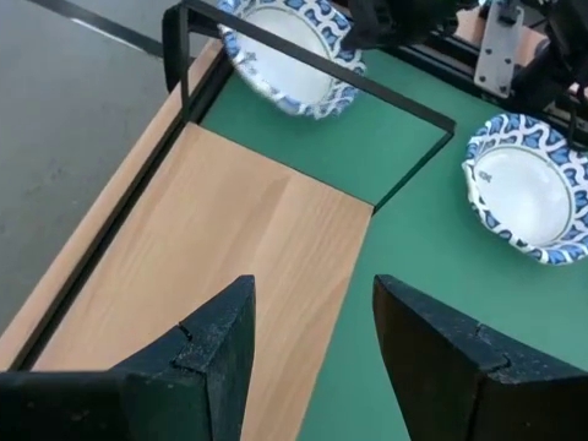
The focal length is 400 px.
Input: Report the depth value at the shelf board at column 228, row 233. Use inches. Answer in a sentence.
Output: From the viewpoint of this photo, the shelf board at column 228, row 233 is 14 inches away.
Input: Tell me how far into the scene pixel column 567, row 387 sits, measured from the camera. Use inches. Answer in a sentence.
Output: Seen from the camera, pixel column 567, row 387 lies at a depth of 2 inches.
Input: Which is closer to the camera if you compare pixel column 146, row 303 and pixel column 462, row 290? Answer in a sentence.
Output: Looking at pixel column 146, row 303 and pixel column 462, row 290, what sits nearer the lens is pixel column 146, row 303.
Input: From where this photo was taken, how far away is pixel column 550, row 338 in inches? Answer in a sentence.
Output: Measured from the camera, pixel column 550, row 338 is 17 inches away.
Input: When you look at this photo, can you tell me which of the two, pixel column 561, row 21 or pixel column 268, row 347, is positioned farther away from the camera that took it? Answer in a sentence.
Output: Given pixel column 561, row 21 and pixel column 268, row 347, the farther one from the lens is pixel column 561, row 21.
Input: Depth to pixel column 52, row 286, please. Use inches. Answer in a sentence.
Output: In this image, the depth of pixel column 52, row 286 is roughly 13 inches.
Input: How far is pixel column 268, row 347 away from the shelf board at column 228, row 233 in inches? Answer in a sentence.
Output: The Euclidean distance from pixel column 268, row 347 to the shelf board at column 228, row 233 measures 4 inches.
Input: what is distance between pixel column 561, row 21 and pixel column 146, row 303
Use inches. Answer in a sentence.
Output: Going straight from pixel column 561, row 21 to pixel column 146, row 303 covers 21 inches.
